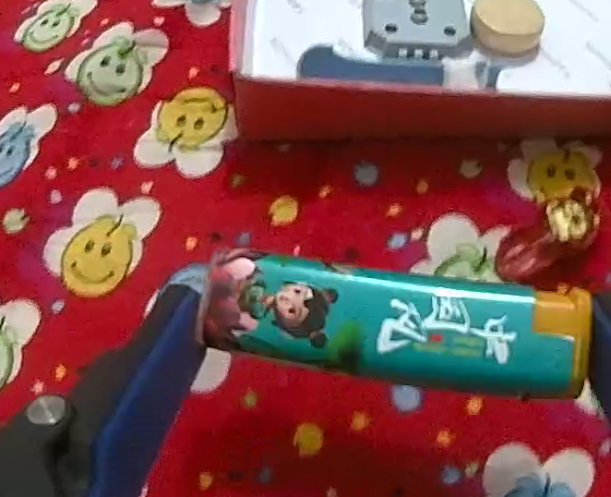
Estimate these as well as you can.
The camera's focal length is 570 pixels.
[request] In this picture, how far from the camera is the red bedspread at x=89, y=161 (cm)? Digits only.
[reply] 19.2
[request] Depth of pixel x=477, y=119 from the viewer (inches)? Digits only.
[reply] 6.8
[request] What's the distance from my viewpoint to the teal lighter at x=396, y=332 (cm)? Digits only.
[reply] 10.7
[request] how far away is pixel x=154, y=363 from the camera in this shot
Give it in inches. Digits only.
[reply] 3.8
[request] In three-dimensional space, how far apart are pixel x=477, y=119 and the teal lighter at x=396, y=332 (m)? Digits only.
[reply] 0.096
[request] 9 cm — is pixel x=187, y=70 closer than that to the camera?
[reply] no
